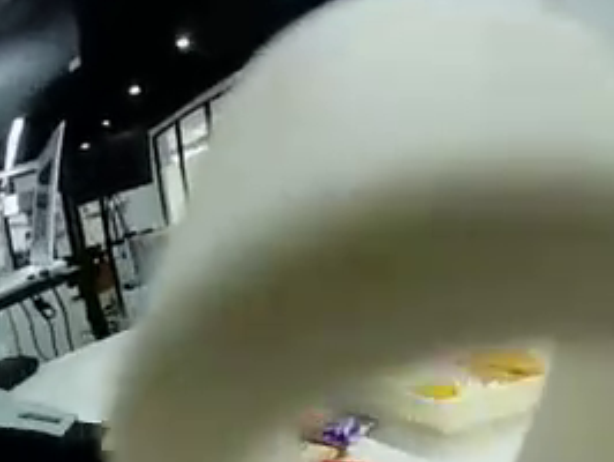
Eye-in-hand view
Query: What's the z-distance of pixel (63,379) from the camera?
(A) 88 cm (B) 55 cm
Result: B
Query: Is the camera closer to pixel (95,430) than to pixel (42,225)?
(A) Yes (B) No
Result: A
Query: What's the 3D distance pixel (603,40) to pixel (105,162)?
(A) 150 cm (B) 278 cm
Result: B
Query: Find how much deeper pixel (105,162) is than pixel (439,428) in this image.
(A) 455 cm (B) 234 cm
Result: B
